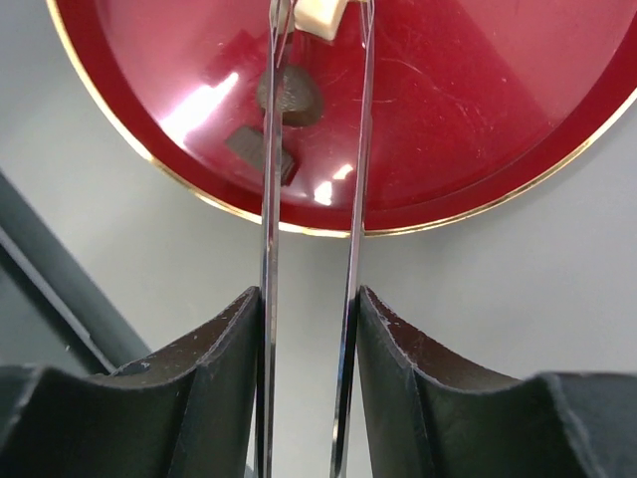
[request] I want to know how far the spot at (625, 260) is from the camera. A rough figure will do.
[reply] 0.20 m
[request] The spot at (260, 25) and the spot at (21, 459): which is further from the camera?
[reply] The spot at (260, 25)
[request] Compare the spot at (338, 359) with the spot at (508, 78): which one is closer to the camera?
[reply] The spot at (508, 78)
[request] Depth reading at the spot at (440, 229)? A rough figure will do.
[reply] 0.21 m
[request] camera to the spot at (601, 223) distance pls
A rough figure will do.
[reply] 0.20 m
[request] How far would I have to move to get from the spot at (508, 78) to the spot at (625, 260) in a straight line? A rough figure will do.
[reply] 0.11 m
